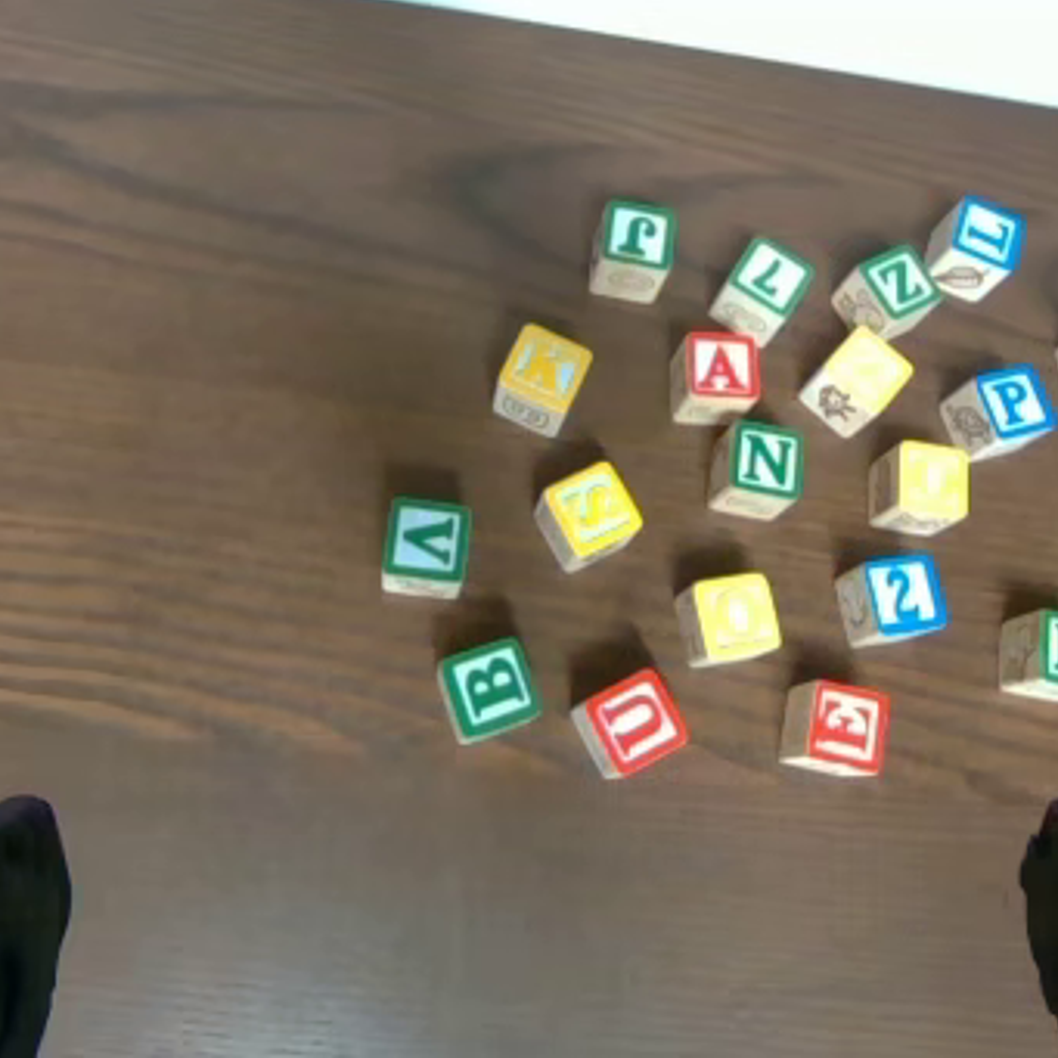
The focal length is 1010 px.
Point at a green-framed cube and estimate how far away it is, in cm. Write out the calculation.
Location: (761, 451)
Endpoints: (711, 461), (806, 480)
Size in pixels = √((806 − 711)² + (480 − 461)²) = 97 px
Real size ≈ 3.8 cm
Depth = focal length × real size ÷ size in pixels = 1010 × 3.8 ÷ 97 = 39.6 cm
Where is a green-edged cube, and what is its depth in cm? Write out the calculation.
Location: (485, 674)
Endpoints: (474, 648), (501, 731)
Size in pixels = √((501 − 474)² + (731 − 648)²) = 87 px
Real size ≈ 3.1 cm
Depth = focal length × real size ÷ size in pixels = 1010 × 3.1 ÷ 87 = 36.0 cm
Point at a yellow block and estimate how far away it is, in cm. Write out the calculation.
Location: (547, 361)
Endpoints: (511, 350), (577, 384)
Size in pixels = √((577 − 511)² + (384 − 350)²) = 74 px
Real size ≈ 3.0 cm
Depth = focal length × real size ÷ size in pixels = 1010 × 3.0 ÷ 74 = 40.9 cm
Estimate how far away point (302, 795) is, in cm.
37.4
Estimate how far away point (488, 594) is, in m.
0.41
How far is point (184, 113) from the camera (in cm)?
45.1
